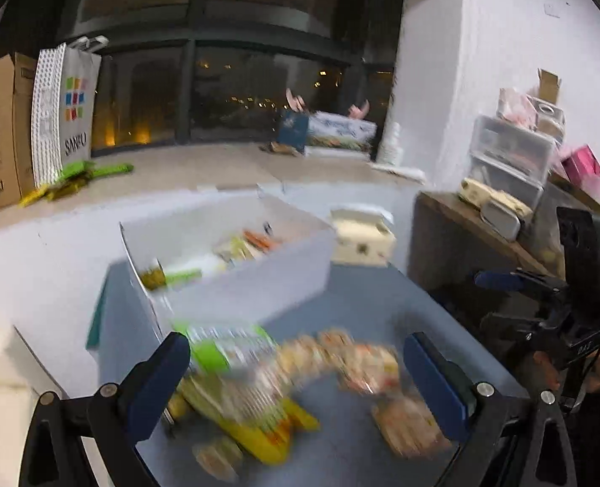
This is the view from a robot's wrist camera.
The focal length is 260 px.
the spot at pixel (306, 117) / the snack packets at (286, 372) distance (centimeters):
81
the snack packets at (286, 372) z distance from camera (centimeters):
23
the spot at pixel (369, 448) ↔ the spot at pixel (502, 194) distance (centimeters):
81
